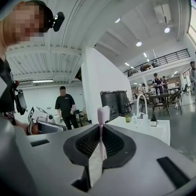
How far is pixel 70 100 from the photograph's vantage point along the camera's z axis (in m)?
1.948

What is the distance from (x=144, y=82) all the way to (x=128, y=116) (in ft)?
16.349

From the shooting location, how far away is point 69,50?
138.2cm

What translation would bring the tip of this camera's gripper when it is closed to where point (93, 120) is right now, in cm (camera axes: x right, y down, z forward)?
(-9.2, 45.5, 114.8)

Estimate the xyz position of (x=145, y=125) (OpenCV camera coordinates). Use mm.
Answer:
(506, 301, 476)

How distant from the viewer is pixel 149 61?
3302 mm

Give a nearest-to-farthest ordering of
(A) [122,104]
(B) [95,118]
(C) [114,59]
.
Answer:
(B) [95,118], (A) [122,104], (C) [114,59]

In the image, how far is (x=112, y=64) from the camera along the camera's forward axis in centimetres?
287.4

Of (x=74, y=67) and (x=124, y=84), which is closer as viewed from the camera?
(x=74, y=67)

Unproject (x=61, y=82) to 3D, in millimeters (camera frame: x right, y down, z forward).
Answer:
(-2652, -1124, 3732)

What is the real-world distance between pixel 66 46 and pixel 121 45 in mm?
4420

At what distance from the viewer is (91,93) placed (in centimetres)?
121.9

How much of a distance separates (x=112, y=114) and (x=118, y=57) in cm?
562.0

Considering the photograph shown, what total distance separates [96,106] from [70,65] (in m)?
2.334

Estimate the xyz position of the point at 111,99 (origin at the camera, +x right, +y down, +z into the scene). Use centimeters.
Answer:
(40.2, 5.3, 172.6)

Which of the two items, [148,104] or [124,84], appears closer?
[148,104]

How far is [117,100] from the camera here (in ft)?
6.694

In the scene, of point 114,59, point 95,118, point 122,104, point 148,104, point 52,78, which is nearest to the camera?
point 95,118

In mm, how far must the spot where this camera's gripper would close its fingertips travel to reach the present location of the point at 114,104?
1737

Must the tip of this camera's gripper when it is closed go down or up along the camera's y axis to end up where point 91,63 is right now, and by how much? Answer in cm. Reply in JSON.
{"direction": "up", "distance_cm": 89.0}

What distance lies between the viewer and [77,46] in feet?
4.594

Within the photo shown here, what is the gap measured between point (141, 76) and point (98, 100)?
16.450ft

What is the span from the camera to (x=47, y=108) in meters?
3.271

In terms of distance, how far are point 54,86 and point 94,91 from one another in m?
3.843

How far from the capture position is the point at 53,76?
2431mm

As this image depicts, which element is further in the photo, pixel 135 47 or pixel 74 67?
pixel 135 47

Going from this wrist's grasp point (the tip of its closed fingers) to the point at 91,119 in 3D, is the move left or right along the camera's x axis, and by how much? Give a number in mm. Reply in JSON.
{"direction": "left", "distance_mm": 143}
